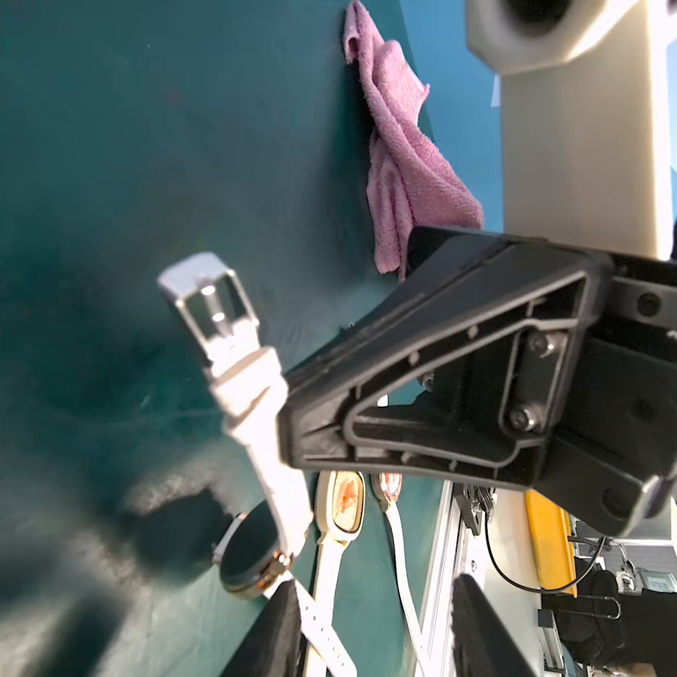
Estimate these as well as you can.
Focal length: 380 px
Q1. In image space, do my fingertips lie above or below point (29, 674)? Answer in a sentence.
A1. In the camera image, the fingertips are above point (29, 674).

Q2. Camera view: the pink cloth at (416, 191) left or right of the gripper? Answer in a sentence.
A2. Aligning the TCP with the pink cloth at (416, 191) requires a shift to the right.

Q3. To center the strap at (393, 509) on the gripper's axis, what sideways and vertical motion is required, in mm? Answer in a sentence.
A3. The alignment correction needed for the strap at (393, 509) in gripper coordinates is 10 mm to the right and 84 mm down.

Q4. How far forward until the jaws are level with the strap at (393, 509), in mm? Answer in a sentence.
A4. The approach depth from the fingertips to the strap at (393, 509) is about 103 mm.

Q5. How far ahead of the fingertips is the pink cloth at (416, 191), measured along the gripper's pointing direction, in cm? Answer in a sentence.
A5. Along the tool axis, the pink cloth at (416, 191) sits beyond the tool tip by 20.8 cm.

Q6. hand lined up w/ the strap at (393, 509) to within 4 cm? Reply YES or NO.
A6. NO

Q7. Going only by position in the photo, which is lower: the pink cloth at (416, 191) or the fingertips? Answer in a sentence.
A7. In the photo, the fingertips appear lower than the pink cloth at (416, 191).

